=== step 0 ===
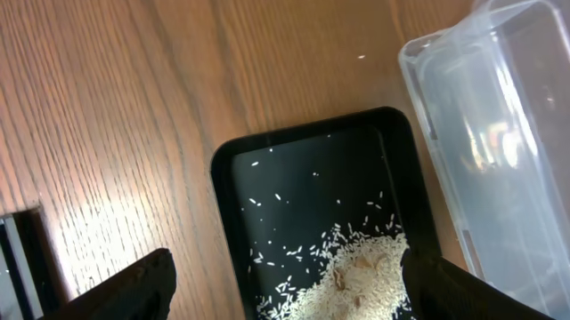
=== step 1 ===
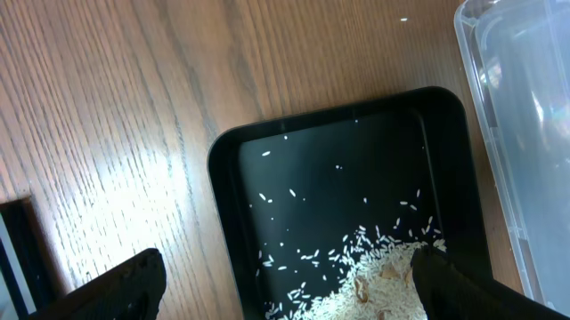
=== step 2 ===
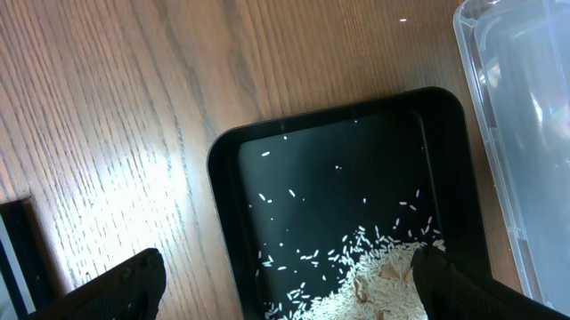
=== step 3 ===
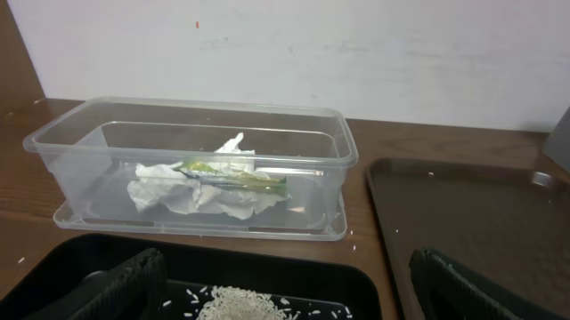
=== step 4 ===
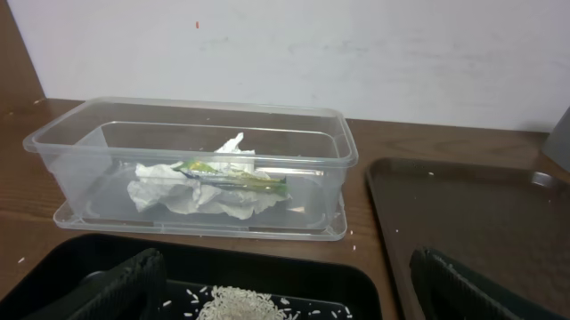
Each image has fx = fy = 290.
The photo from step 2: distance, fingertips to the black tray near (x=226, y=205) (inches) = 5.2
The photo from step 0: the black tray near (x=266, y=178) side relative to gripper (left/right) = left
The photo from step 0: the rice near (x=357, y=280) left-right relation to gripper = right
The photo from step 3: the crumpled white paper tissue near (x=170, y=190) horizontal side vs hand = left
